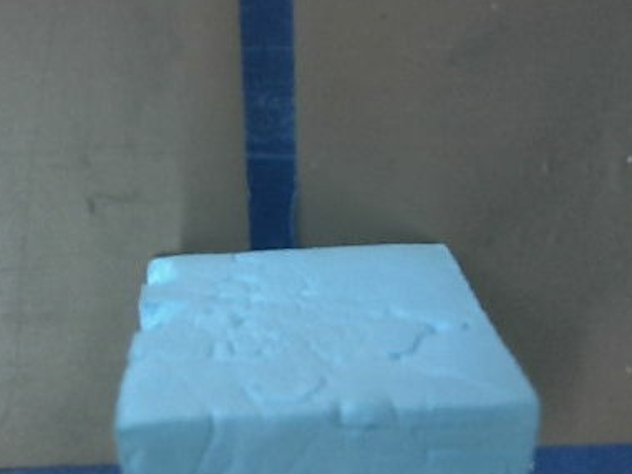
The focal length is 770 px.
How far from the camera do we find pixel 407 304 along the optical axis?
0.431ft

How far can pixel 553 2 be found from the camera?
14.5 cm

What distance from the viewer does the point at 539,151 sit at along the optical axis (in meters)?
0.155

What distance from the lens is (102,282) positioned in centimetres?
15.9

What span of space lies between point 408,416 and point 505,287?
6.6cm

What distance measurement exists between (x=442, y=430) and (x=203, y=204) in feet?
0.226

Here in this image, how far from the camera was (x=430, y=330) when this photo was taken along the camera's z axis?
124 millimetres

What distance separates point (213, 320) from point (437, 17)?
0.070 meters

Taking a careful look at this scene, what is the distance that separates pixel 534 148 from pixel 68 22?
0.305 feet

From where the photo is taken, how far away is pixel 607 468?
18.6cm

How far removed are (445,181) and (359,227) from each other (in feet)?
0.064

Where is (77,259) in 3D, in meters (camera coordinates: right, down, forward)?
(-0.049, 0.005, 0.156)

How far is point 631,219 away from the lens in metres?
0.163

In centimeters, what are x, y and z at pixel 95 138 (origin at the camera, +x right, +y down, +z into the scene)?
(-4.3, -1.9, 14.7)

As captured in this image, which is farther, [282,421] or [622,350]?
[622,350]

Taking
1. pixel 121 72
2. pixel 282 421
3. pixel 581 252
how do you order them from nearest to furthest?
pixel 282 421 → pixel 121 72 → pixel 581 252

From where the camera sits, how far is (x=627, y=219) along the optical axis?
163 mm

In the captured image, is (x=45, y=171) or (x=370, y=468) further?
(x=45, y=171)

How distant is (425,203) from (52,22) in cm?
8.0

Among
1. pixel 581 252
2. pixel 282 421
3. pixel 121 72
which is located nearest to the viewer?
pixel 282 421

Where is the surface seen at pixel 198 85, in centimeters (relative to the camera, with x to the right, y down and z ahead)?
(-2.2, -2.9, 14.5)

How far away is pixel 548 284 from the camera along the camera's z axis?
0.548 feet
